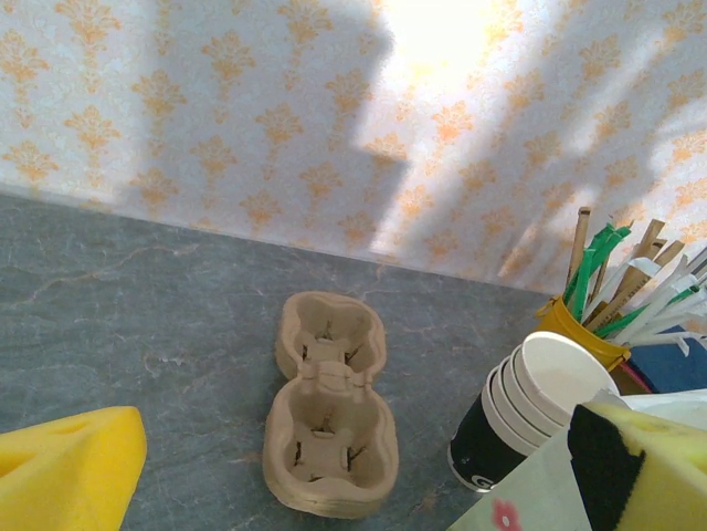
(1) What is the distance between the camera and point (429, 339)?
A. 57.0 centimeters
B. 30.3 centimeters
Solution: A.
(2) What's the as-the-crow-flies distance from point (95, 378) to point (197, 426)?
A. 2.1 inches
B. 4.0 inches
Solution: B.
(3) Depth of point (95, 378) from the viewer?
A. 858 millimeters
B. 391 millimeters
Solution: B.
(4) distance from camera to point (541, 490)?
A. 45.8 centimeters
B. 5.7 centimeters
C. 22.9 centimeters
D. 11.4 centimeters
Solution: C.
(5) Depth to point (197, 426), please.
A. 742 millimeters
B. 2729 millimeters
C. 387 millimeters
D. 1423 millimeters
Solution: C.
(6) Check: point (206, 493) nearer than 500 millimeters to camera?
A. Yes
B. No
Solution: A.
